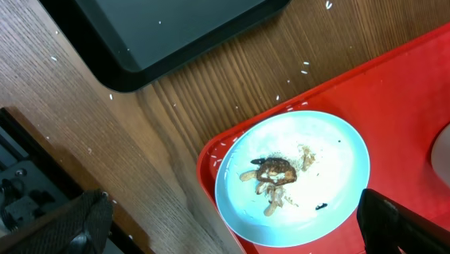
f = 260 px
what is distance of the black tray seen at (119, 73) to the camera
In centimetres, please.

24.7 centimetres

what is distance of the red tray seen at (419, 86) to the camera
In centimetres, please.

30.1 centimetres

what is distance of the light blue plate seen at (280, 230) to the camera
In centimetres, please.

33.5 centimetres

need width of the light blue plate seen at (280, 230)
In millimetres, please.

183 millimetres

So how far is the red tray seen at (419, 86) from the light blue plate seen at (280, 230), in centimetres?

24.4 centimetres

